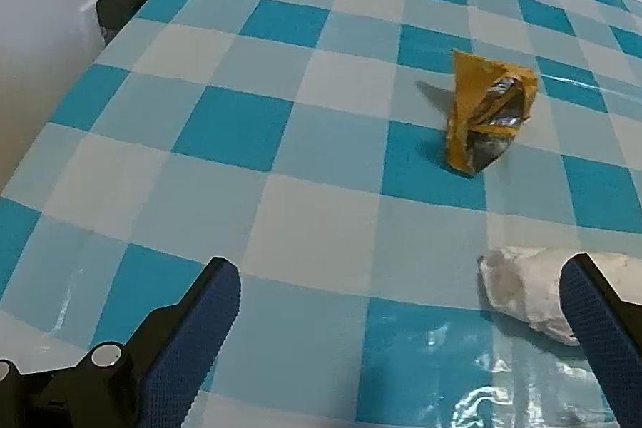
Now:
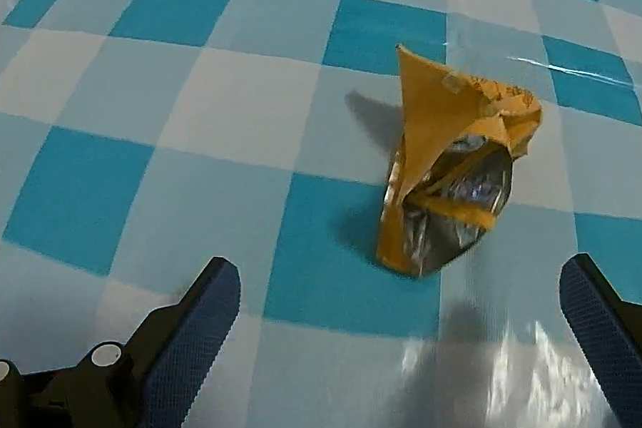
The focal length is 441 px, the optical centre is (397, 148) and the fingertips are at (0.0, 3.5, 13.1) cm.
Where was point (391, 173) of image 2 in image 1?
[449, 124]
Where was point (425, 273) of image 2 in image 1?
[476, 173]
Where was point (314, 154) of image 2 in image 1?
[401, 111]
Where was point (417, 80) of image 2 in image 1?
[465, 67]
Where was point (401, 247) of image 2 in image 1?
[463, 157]
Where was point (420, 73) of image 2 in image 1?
[467, 63]
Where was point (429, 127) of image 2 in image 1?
[472, 93]
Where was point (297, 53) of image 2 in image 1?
[379, 56]
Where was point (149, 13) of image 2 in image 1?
[267, 23]
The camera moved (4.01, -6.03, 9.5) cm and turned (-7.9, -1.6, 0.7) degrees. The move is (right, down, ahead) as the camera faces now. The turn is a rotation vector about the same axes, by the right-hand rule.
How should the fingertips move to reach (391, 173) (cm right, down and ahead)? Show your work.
Match in image 1: (449, 124)
Lens distortion: small
With the camera's turn undone = (449, 124) rotated by (7.9, 1.6, -0.7) degrees = (462, 61)
Shift in y = 61 - 173 = -112 px
Pixels from centre = 61 - 148 = -87 px
Depth = (focal length * move down - pixels from centre * move ahead) / shift = (441 * (-6.03) - (-87) * 9.5) / (-112) = (-2659.23 - (-826.5)) / (-112) = -1832.73 / (-112) = 16.4 cm
Right of the camera = (x - centre x) * depth / focal length = (391 - 397) * 16.4 / 441 = -0.2 cm
Down from the camera = (y - centre y) * depth / focal length = (173 - 148) * 16.4 / 441 = 0.9 cm
From the fingertips = (right, down, depth) - fingertips = (-0.2, 0.9, 16.4) - (0.0, 3.5, 13.1) = (-0.2, -2.6, 3.3) cm
Is that point where the fingertips would close? no
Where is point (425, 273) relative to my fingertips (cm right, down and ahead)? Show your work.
Match in image 1: (476, 173)
Lens distortion: small
With the camera's turn undone = (476, 173) rotated by (7.9, 1.6, -0.7) degrees = (489, 111)
Shift in y = 111 - 273 = -162 px
Pixels from centre = 111 - 148 = -37 px
Depth = (focal length * move down - pixels from centre * move ahead) / shift = (441 * (-6.03) - (-37) * 9.5) / (-162) = (-2659.23 - (-351.5)) / (-162) = -2307.73 / (-162) = 14.2 cm
Right of the camera = (x - centre x) * depth / focal length = (425 - 397) * 14.2 / 441 = 0.9 cm
Down from the camera = (y - centre y) * depth / focal length = (273 - 148) * 14.2 / 441 = 4.0 cm
From the fingertips = (right, down, depth) - fingertips = (0.9, 4.0, 14.2) - (0.0, 3.5, 13.1) = (0.9, 0.5, 1.1) cm
Is that point where the fingertips would close? maybe
